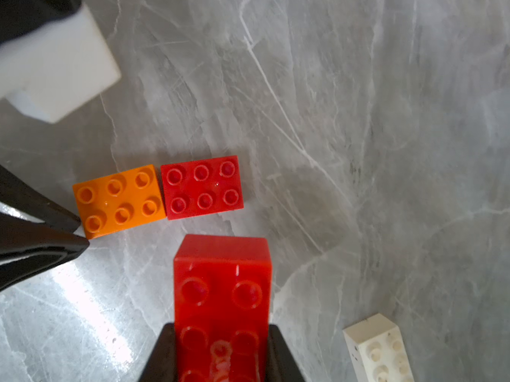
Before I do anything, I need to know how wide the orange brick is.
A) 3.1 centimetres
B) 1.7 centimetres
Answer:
A
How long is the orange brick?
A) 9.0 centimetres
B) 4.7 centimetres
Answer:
B
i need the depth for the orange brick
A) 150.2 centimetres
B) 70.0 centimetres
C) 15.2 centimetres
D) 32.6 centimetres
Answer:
C
